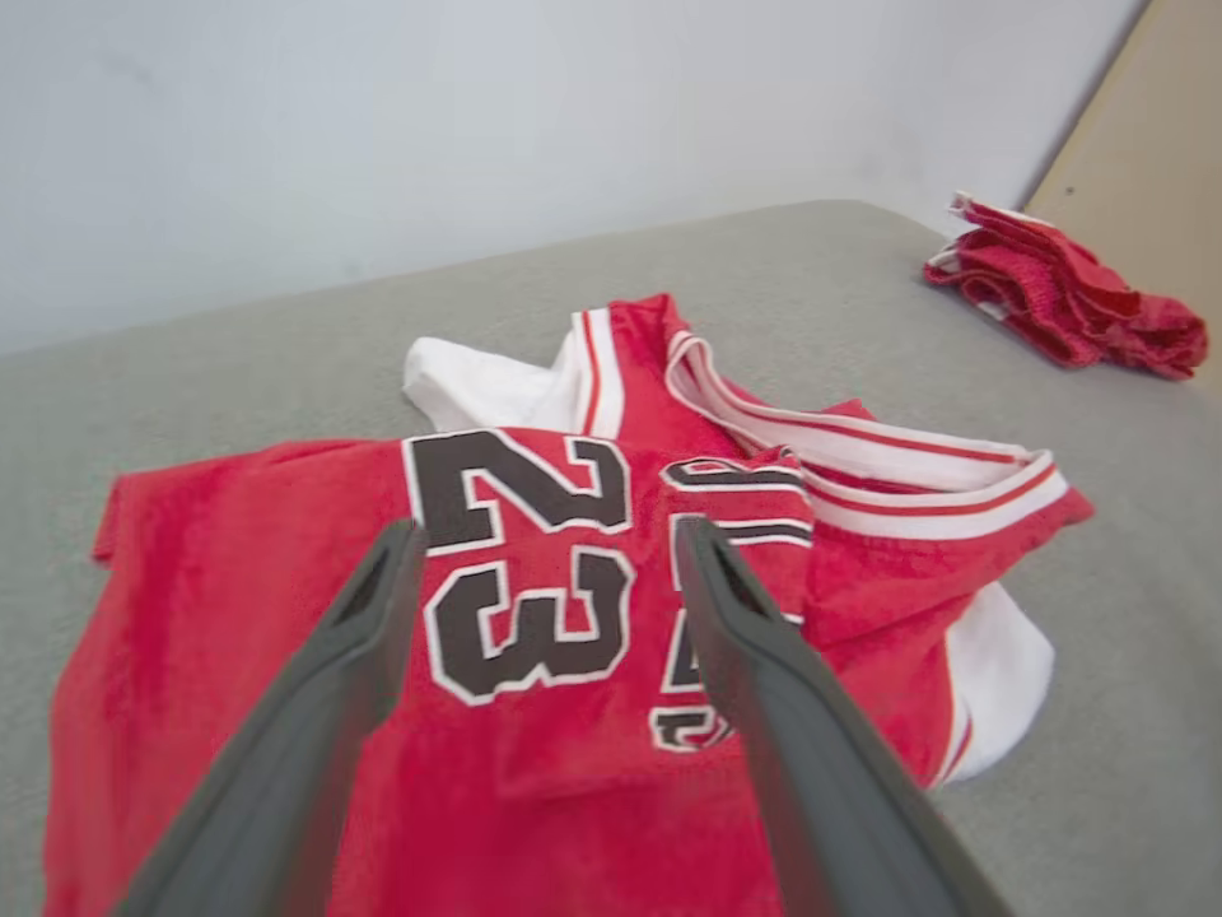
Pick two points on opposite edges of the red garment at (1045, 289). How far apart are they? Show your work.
Physical size ≈ 19.5 cm
Edge pixels: (959, 238), (1191, 375)
Size in the image = sqrt((1191 - 959)^2 + (375 - 238)^2) = 269 px
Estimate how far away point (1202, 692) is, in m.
0.241
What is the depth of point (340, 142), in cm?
52.2
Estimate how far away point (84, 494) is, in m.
0.248
